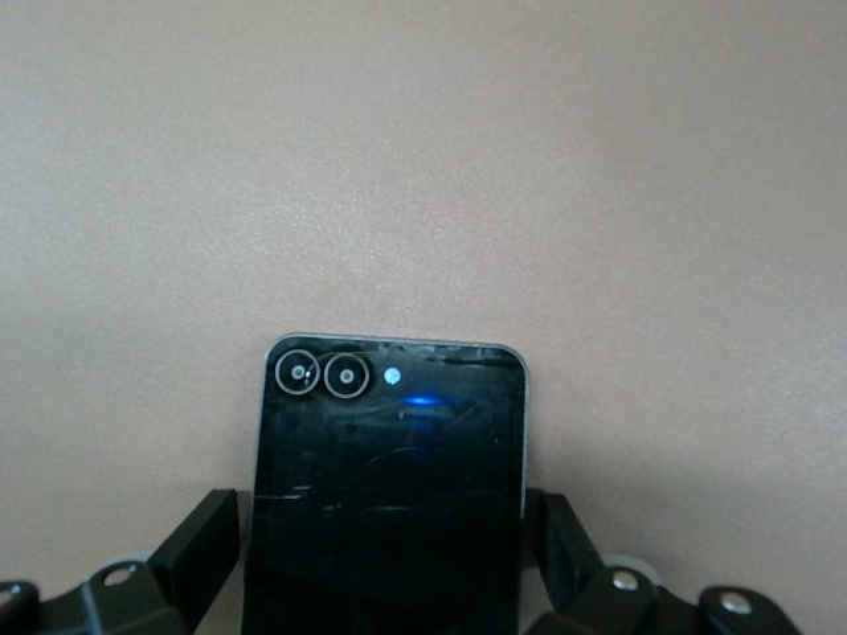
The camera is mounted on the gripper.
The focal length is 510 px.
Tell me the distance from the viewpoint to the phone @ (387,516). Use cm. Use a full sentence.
Seen from the camera, the phone @ (387,516) lies at a depth of 13.9 centimetres.
